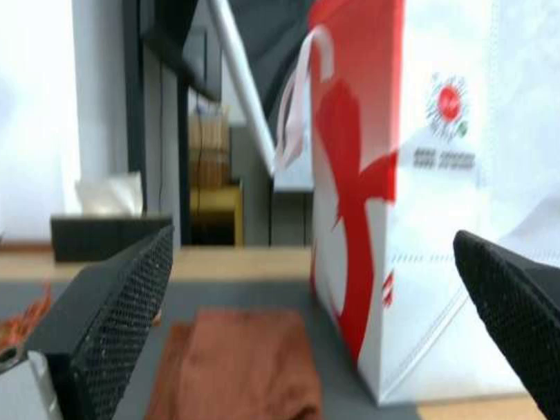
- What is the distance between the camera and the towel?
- approximately 30.2 cm
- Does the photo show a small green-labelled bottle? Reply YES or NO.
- NO
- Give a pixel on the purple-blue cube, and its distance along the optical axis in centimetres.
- I don't see a purple-blue cube.
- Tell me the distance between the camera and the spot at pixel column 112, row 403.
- approximately 8.2 cm
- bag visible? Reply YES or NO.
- YES
